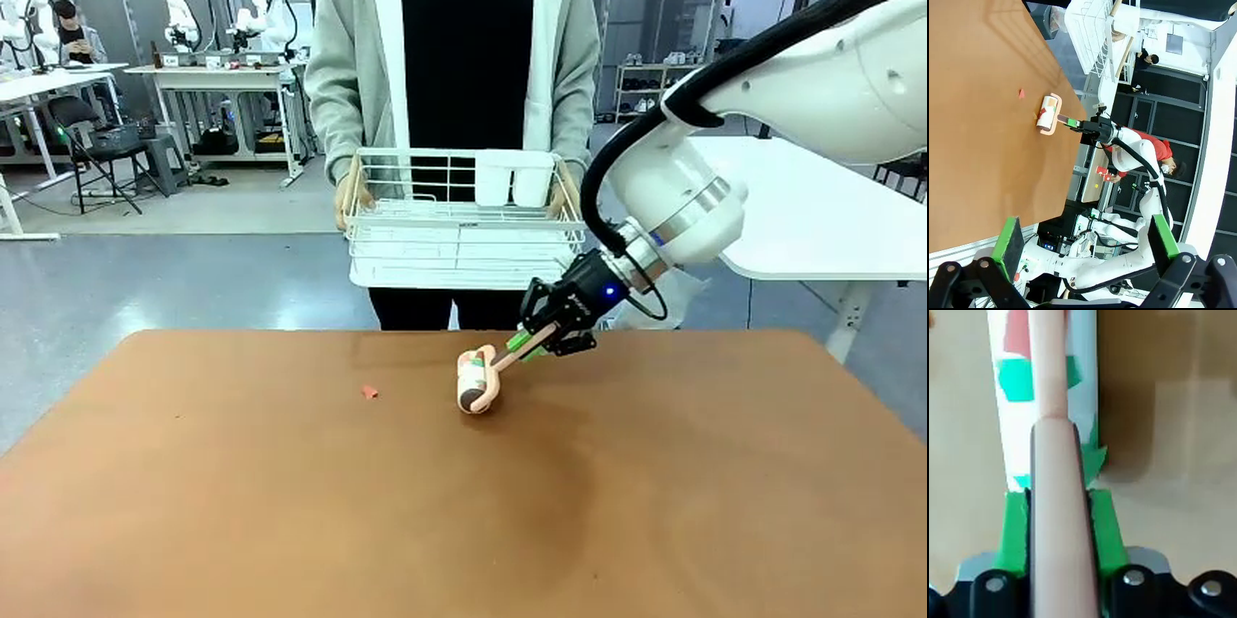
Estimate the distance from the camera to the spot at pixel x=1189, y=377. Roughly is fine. 187 millimeters
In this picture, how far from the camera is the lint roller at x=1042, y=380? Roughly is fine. 164 millimeters
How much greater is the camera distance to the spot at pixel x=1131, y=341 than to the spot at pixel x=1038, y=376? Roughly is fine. 35 millimeters
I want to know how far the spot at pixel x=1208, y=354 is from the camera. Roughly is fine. 175 millimeters
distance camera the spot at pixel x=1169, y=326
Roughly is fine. 182 millimeters
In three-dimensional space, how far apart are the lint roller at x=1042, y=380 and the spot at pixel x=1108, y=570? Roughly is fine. 73 millimeters
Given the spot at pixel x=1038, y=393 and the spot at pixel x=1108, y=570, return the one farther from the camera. The spot at pixel x=1038, y=393
